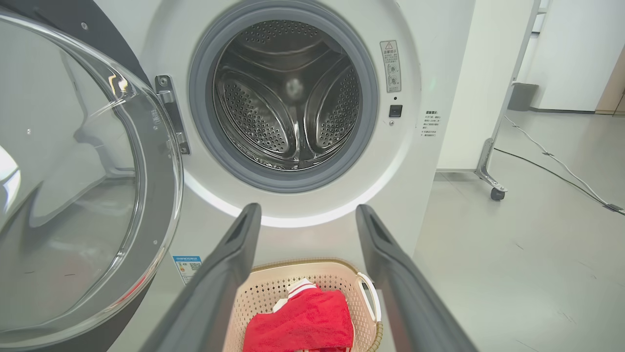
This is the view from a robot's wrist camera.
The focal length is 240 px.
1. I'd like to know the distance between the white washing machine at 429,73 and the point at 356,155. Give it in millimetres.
167 mm.
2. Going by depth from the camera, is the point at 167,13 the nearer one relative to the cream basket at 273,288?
Yes.
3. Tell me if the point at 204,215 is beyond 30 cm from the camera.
Yes.
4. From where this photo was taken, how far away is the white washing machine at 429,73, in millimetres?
352 mm.
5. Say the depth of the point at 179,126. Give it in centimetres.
38.4 cm.
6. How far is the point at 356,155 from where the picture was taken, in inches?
16.9 in.
